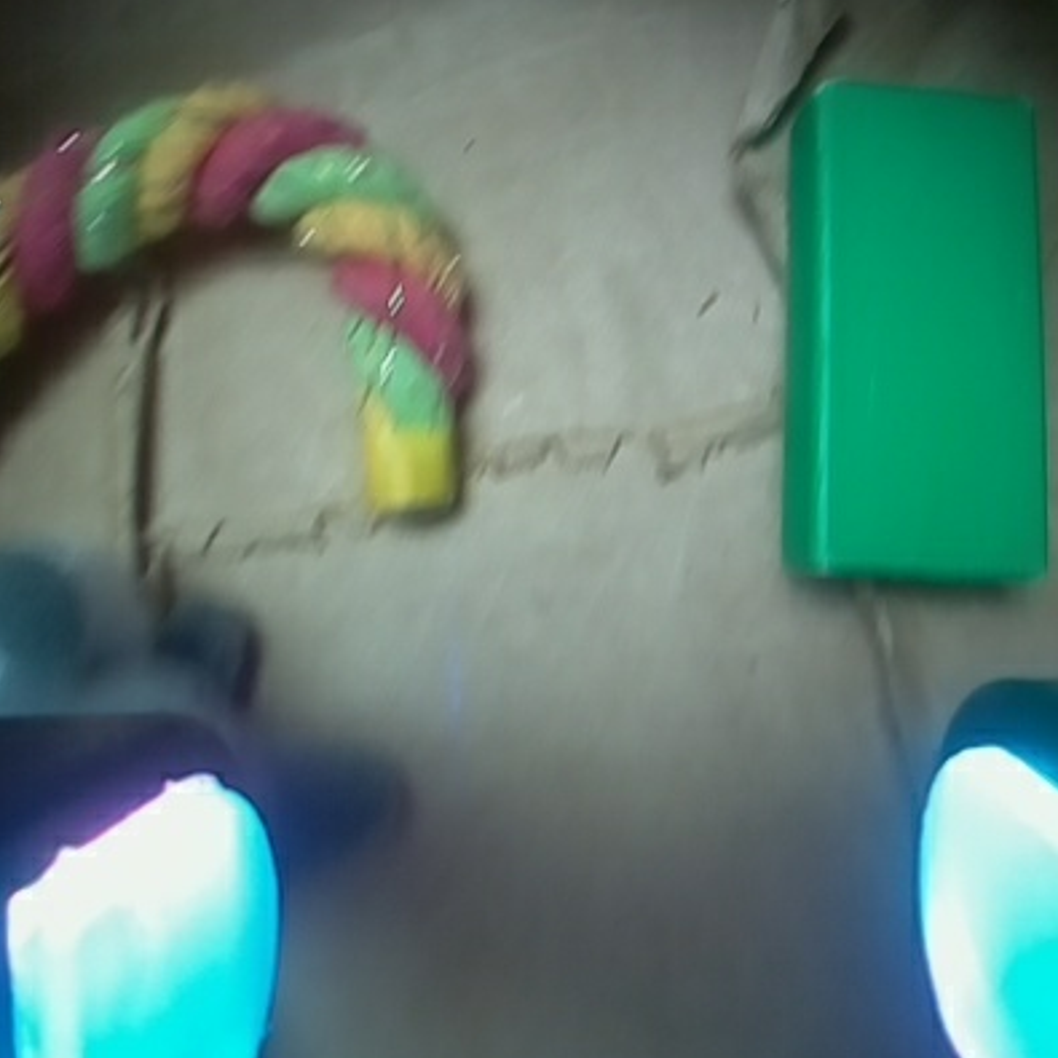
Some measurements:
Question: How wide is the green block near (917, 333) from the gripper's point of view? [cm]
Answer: Close to 3 centimetres.

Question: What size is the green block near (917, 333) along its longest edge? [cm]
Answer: Roughly 6 centimetres.

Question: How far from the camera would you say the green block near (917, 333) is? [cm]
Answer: Close to 10 centimetres.

